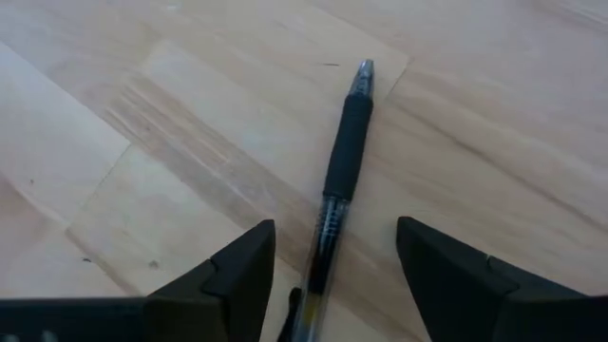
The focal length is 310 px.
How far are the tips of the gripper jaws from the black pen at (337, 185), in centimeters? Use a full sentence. The straight-line distance between the gripper tips and the black pen at (337, 185) is 1.6 centimeters.
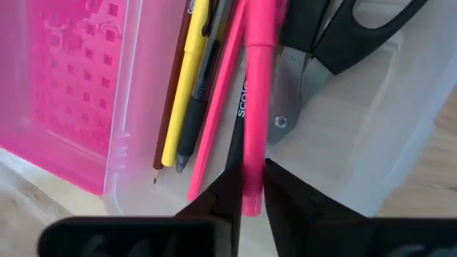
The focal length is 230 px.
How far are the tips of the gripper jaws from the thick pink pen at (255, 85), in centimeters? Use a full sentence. The straight-line distance between the gripper tips and the thick pink pen at (255, 85) is 4.0 centimeters.
